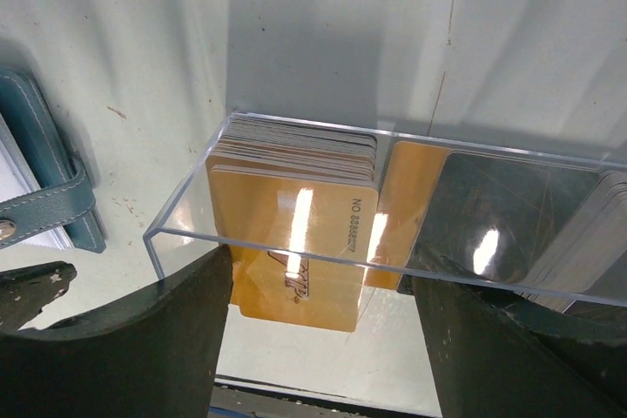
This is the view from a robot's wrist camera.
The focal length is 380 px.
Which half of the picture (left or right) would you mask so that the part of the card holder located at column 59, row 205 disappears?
Left.
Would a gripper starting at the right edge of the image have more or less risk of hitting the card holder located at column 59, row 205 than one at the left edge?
Less.
